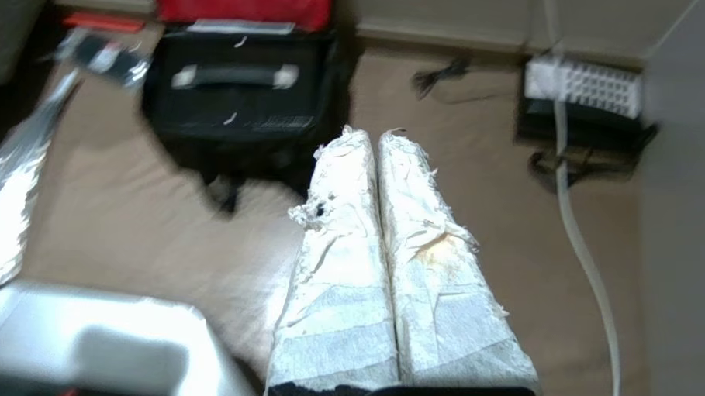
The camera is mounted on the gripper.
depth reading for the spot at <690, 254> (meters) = 0.73
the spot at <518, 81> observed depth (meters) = 0.98
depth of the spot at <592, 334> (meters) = 0.83
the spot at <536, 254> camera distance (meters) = 0.87
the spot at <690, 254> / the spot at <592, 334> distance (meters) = 0.19
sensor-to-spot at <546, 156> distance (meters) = 0.92
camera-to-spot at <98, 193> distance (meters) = 0.91
